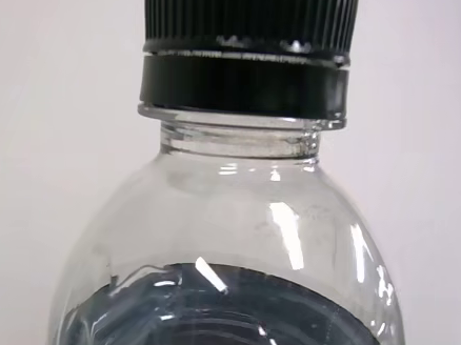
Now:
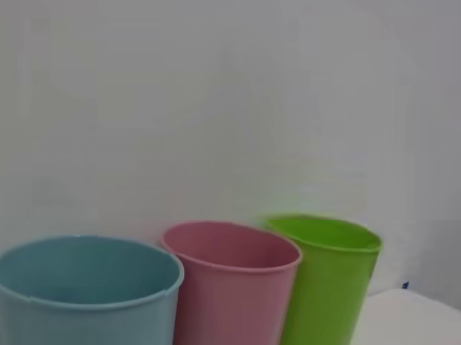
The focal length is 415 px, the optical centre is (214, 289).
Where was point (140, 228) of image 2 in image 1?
out of view
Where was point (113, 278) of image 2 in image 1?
out of view
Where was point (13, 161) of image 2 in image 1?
out of view
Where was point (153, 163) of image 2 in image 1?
[27, 325]
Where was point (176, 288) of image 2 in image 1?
out of view
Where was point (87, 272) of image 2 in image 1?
out of view
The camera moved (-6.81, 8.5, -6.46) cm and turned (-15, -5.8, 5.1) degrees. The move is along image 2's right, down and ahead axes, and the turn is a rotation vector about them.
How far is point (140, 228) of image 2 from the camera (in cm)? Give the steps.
Match in image 1: out of view, so can't triangulate
Depth by eye ≈ 49.1 cm
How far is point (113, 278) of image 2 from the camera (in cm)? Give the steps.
Match in image 1: out of view, so can't triangulate
Depth by eye ≈ 44.4 cm
